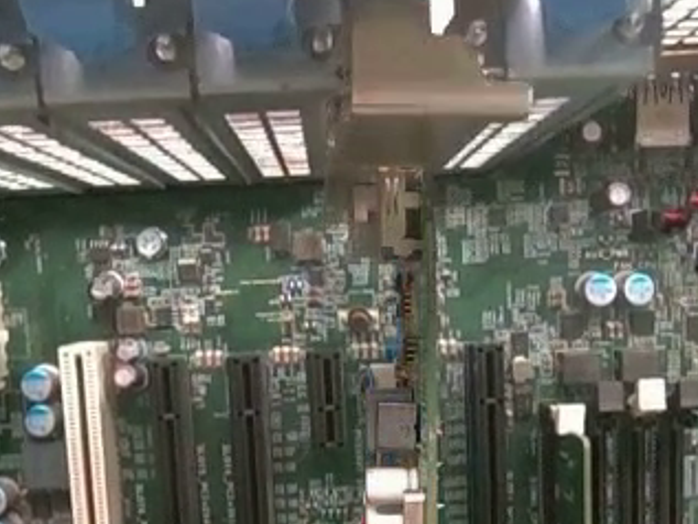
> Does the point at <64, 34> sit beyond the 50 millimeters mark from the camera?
yes
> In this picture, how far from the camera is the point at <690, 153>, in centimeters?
22.4 centimeters
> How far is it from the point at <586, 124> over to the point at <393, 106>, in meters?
0.121 meters
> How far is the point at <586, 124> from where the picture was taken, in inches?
8.7 inches
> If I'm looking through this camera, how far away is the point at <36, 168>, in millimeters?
179 millimeters
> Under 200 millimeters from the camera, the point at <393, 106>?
yes
